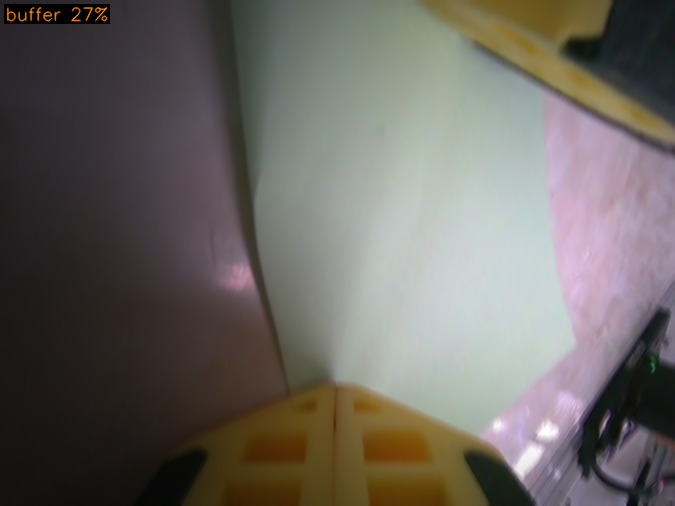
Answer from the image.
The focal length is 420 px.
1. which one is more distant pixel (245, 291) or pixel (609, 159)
I think pixel (609, 159).
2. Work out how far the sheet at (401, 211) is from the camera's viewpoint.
Estimated at 9.0 centimetres.
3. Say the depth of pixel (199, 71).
Roughly 5.7 centimetres from the viewpoint.
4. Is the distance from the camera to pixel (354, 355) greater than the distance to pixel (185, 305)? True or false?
True
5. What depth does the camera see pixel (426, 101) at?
Close to 8.4 centimetres.
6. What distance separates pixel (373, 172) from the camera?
Maybe 8.0 centimetres.
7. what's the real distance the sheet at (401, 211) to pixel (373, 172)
I get 1.3 centimetres.
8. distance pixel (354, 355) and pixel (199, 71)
I'd say 6.6 centimetres.
